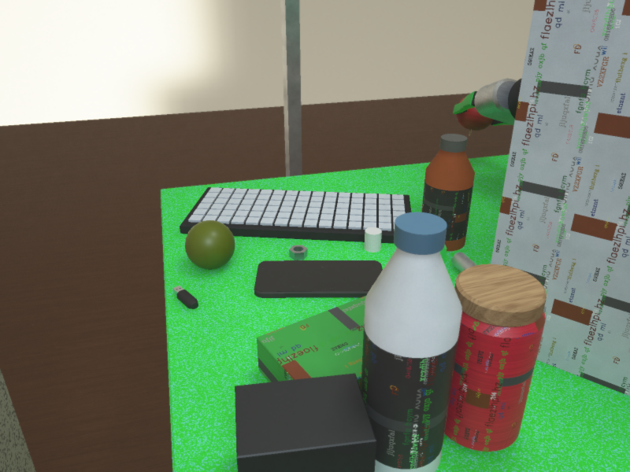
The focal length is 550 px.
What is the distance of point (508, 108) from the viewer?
2.344 ft

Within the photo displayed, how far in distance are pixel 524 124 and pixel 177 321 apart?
1.201 ft

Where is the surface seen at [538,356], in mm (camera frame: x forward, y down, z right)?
(491, 108, 200)

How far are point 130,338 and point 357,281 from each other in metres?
1.64

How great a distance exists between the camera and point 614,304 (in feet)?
1.42

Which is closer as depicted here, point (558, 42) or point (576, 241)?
point (558, 42)

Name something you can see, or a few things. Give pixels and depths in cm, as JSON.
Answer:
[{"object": "ball", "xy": [209, 245], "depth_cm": 60.2}, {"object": "keyboard", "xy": [299, 213], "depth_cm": 73.2}, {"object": "jar", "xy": [494, 355], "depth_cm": 35.7}, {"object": "bottle", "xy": [410, 348], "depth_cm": 32.5}]

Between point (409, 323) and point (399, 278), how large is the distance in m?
0.03

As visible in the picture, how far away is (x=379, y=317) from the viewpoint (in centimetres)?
33.0

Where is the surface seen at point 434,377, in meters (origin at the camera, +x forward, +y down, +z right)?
(0.338, 0.088, 0.074)

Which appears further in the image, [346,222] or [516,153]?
[346,222]

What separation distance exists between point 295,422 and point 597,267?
0.871 feet

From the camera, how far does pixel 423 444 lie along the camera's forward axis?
1.193 ft

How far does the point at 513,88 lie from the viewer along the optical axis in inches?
27.69

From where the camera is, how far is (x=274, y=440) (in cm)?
33.0

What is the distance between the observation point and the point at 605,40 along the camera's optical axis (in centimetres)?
36.9

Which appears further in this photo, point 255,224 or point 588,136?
point 255,224

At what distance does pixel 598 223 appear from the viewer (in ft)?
1.37
